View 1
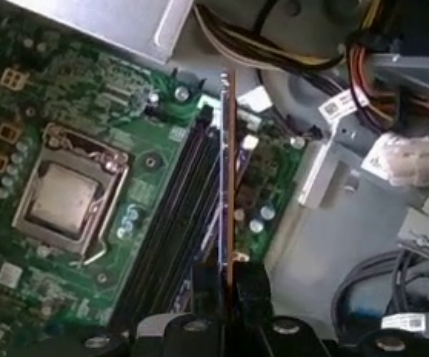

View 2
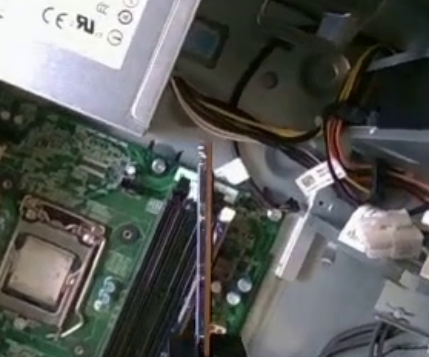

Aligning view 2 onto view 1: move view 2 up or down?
up

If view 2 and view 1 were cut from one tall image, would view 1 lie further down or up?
down

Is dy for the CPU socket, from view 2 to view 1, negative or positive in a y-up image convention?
positive

